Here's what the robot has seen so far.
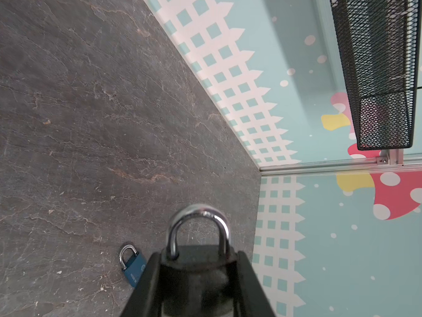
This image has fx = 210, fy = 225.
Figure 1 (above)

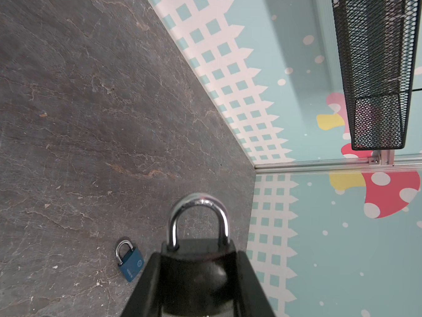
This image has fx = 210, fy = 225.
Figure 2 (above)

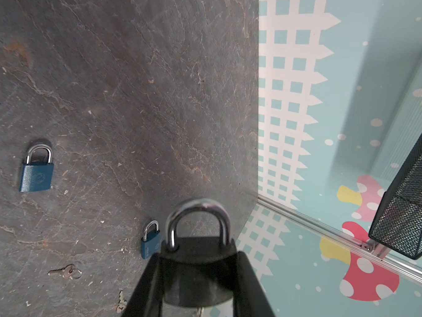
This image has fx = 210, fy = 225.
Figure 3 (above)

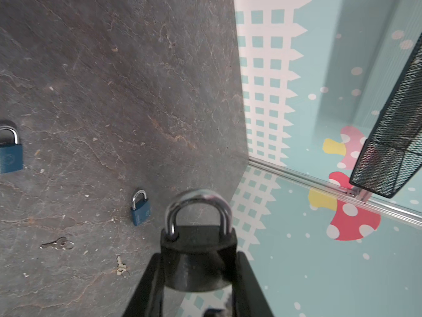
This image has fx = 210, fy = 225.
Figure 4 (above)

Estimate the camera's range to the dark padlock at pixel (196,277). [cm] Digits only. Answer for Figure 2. 8.2
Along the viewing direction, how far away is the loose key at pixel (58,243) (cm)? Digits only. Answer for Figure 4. 26.3
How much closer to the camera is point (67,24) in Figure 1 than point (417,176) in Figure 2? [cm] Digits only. 39.5
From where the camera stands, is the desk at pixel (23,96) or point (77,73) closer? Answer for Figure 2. desk at pixel (23,96)
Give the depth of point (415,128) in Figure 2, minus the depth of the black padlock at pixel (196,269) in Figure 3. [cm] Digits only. 53.9
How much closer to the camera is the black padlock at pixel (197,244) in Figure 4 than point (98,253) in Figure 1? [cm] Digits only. 22.5
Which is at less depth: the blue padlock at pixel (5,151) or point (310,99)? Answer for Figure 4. blue padlock at pixel (5,151)
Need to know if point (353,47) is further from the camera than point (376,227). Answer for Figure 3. nope
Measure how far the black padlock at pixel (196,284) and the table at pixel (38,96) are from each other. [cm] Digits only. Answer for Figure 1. 31.6
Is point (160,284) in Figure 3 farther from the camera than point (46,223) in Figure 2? nope
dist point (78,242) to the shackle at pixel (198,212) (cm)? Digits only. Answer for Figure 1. 29.1
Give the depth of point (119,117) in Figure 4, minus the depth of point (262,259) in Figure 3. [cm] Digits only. -55.5
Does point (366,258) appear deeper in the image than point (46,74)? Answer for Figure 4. yep
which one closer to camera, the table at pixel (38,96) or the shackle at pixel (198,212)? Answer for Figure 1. shackle
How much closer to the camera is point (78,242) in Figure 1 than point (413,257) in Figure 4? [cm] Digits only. 43.6
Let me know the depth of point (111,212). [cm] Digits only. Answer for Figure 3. 28.3
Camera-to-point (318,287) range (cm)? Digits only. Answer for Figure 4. 72.4
